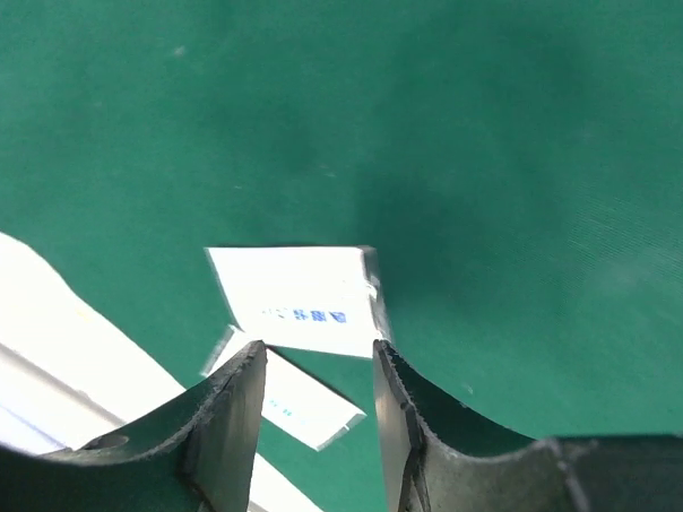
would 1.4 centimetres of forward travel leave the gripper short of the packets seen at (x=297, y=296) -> yep
